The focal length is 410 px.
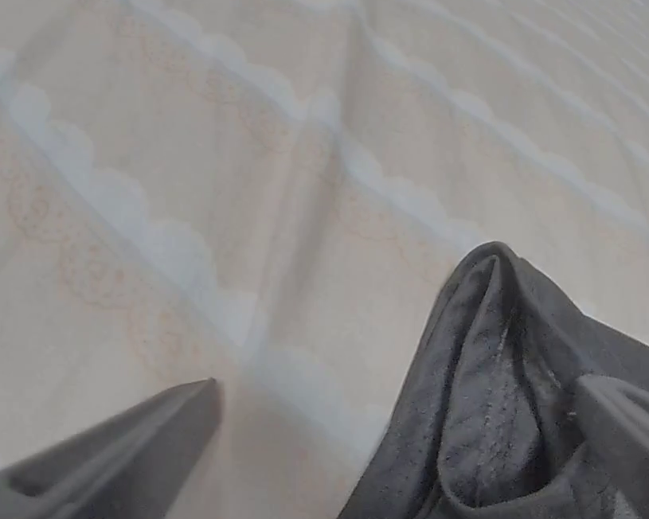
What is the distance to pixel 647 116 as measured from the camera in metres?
0.242

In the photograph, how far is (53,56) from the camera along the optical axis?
14.0 centimetres

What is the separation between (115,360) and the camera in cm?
10.1

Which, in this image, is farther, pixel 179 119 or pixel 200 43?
pixel 200 43

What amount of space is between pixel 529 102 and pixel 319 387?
0.194m

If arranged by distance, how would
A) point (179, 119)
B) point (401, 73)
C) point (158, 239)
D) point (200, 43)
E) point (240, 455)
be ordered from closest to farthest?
1. point (240, 455)
2. point (158, 239)
3. point (179, 119)
4. point (200, 43)
5. point (401, 73)

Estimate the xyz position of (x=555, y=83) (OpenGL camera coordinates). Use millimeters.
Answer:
(149, 112, -224)

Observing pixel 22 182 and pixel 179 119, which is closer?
pixel 22 182

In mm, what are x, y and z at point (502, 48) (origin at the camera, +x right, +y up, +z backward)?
(114, 136, -228)

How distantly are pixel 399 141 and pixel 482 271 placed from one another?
0.220 ft

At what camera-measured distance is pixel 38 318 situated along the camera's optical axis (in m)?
0.100

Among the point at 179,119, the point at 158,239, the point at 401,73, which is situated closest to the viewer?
the point at 158,239

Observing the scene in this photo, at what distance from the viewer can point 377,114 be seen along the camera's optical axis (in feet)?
0.551

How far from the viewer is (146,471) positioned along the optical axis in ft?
0.248

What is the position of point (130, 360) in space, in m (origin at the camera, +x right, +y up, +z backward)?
(-0.049, -0.026, -0.102)

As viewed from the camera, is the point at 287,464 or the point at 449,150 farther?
the point at 449,150

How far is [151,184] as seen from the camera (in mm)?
126

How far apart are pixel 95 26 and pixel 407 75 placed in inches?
5.80

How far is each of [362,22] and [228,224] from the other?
13.8 centimetres

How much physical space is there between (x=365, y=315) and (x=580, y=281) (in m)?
0.095

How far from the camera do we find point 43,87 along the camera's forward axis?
13.2cm

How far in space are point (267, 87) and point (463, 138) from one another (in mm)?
89

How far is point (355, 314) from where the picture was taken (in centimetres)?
12.4
